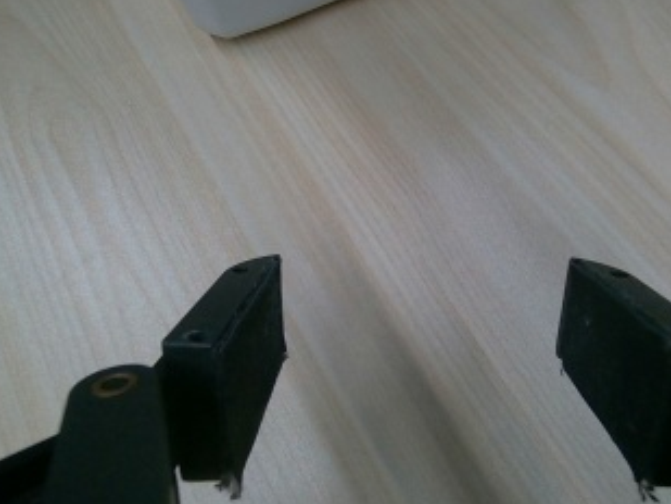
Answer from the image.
Operator: How far does the camera sit from the point at (x=68, y=313)?
Robot: Approx. 5.8 in.
Operator: Does the point at (x=196, y=46) lie beyond 4.7 in of the camera? Reply YES or NO.
Robot: YES.
Operator: The point at (x=114, y=222) is how far from the camera?
Robot: Approx. 6.1 in.
Operator: The point at (x=589, y=270) and the point at (x=472, y=381): how much farther off is the second one?
Robot: Approx. 1.8 in.
Operator: What is the Euclidean distance between the point at (x=522, y=166) and the point at (x=589, y=270)?
Robot: Approx. 2.9 in.
Operator: Distance of the point at (x=522, y=166) from the lens?
Robot: Approx. 5.9 in.
